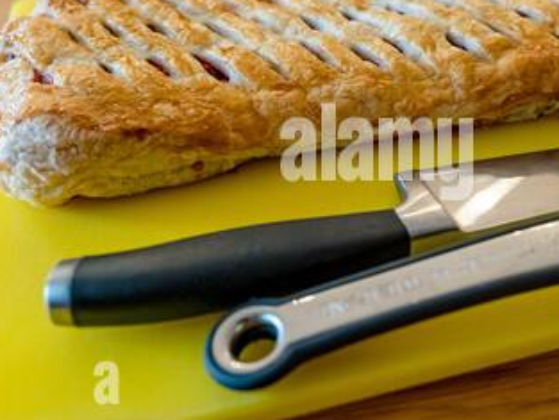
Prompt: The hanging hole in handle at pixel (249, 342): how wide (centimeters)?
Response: Maybe 2.0 centimeters.

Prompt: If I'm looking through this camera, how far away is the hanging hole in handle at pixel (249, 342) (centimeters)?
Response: Roughly 37.1 centimeters from the viewpoint.

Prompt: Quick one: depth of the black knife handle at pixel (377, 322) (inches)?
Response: It's 14.2 inches away.

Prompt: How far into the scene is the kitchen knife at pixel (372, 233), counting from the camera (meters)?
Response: Estimated at 0.397 meters.

